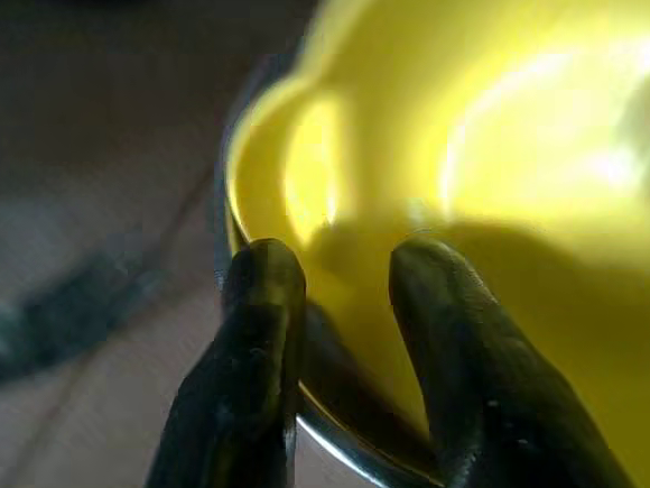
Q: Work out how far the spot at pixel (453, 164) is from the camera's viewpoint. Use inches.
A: about 5.1 inches
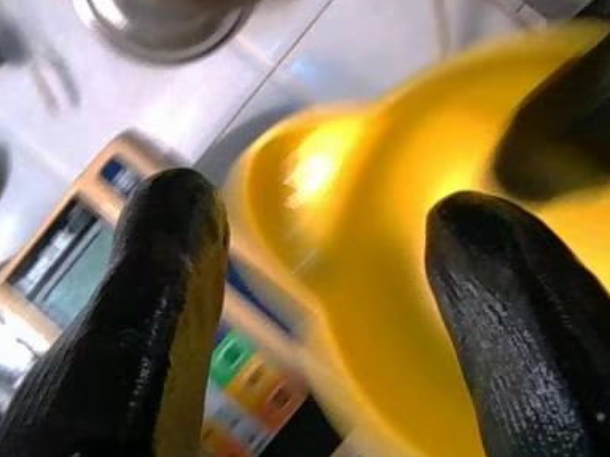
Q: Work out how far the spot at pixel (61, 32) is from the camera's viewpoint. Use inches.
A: about 23.0 inches
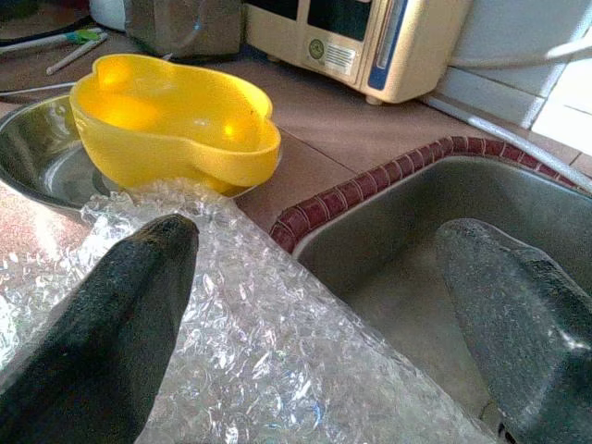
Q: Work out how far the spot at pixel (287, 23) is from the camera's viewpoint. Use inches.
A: about 15.5 inches
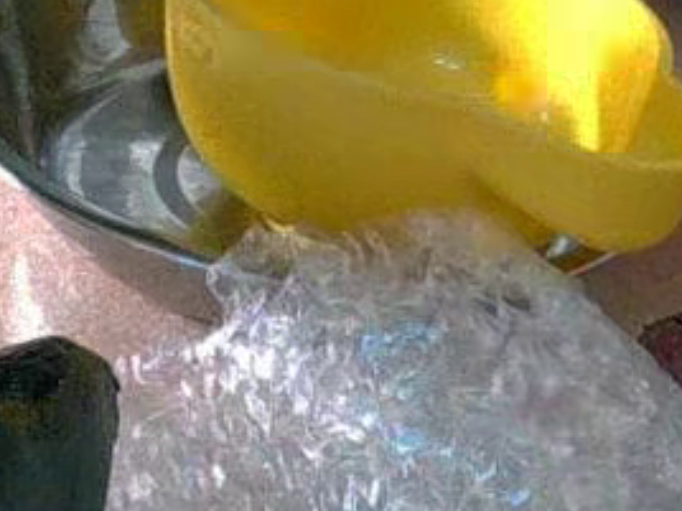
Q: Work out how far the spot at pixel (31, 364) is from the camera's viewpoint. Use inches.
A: about 3.4 inches
